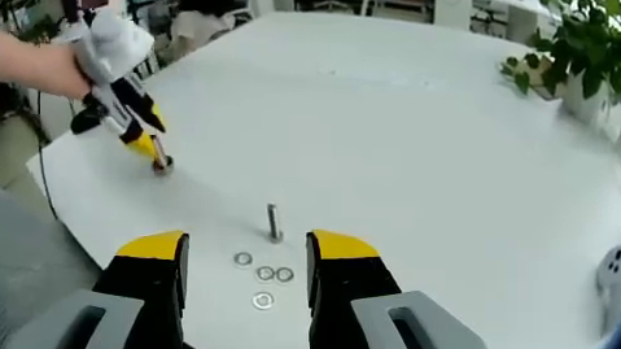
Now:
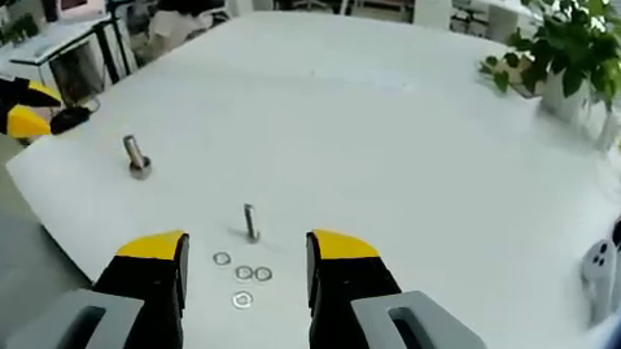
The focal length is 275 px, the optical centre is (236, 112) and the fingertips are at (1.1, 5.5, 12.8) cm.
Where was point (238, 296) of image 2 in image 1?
[258, 296]
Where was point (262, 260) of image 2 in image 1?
[284, 260]
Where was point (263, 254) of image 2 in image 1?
[286, 255]
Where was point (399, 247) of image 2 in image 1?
[412, 249]
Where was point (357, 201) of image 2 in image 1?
[376, 202]
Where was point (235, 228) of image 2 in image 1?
[258, 228]
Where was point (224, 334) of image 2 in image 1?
[244, 334]
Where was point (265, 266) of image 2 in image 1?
[286, 267]
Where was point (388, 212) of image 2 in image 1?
[404, 213]
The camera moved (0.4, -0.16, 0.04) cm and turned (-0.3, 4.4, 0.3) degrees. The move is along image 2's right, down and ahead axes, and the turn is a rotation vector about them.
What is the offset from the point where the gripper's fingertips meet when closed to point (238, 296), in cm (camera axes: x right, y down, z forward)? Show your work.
Match in image 1: (258, 296)
Lens distortion: too large to triangulate
Depth by eye: about 23.4 cm
Right of the camera: about 0.2 cm
Down from the camera: about 18.7 cm
From the fingertips = (right, down, depth) - fingertips = (0.2, 18.7, 23.4) - (1.1, 5.5, 12.8) = (-0.9, 13.2, 10.6) cm
Is that point where the fingertips would close? no
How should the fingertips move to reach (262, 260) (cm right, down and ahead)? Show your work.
Match in image 1: (284, 260)
Lens distortion: too large to triangulate
Depth by eye: about 26.8 cm
Right of the camera: about 2.8 cm
Down from the camera: about 16.1 cm
From the fingertips = (right, down, depth) - fingertips = (2.8, 16.1, 26.8) - (1.1, 5.5, 12.8) = (1.7, 10.6, 14.0) cm
Is that point where the fingertips would close? no
